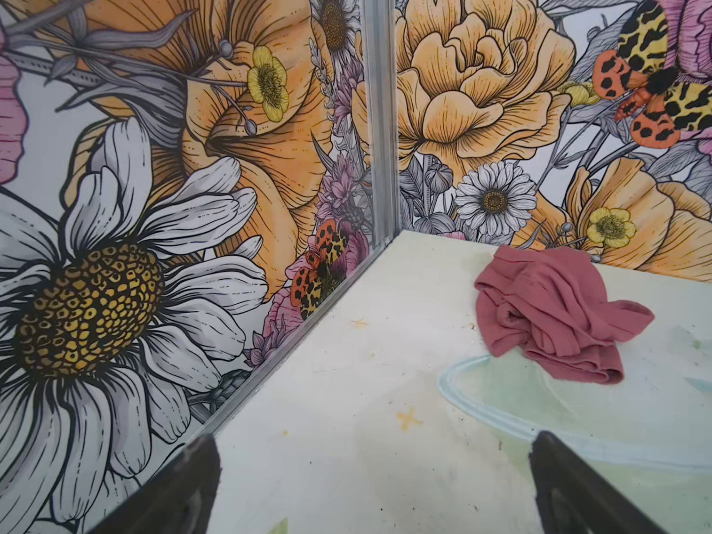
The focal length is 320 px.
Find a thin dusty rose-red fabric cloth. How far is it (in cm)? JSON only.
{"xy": [543, 307], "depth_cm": 30.4}
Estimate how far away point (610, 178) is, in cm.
44.0
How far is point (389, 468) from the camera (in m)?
0.26
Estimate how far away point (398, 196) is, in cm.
61.1
